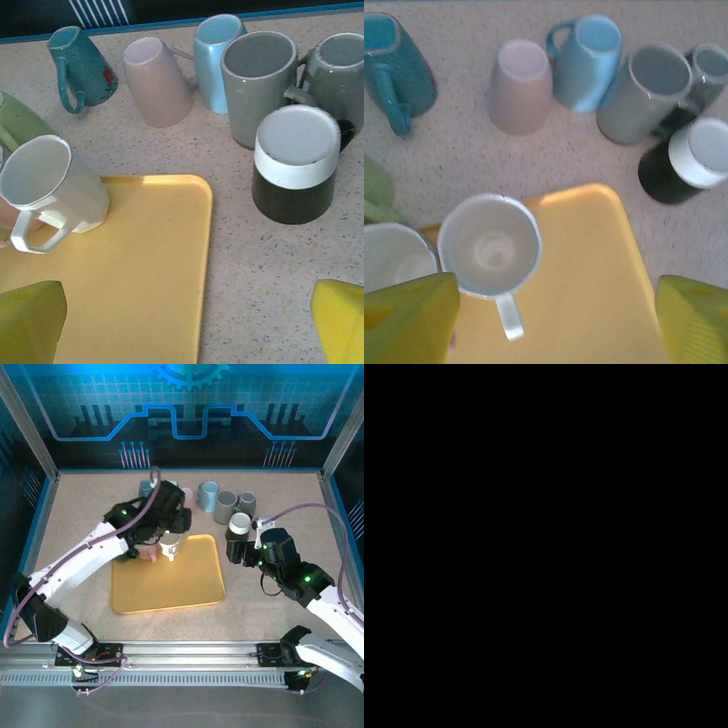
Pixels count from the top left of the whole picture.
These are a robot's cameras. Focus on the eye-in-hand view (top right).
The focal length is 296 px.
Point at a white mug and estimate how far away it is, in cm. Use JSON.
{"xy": [490, 244], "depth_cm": 33.2}
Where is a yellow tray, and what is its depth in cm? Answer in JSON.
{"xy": [575, 288], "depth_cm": 34.6}
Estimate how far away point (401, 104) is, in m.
0.35
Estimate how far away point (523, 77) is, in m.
0.30
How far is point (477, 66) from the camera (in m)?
0.42
